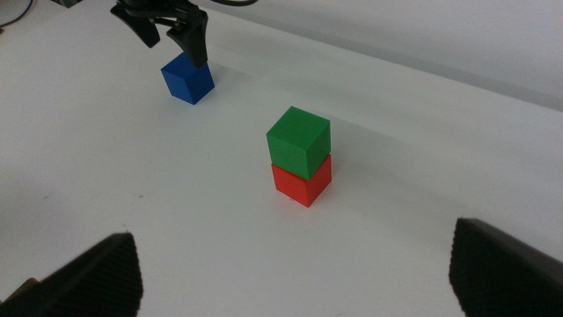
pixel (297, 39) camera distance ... 69.6 cm
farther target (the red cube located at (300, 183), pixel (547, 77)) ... pixel (547, 77)
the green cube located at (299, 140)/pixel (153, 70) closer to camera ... the green cube located at (299, 140)
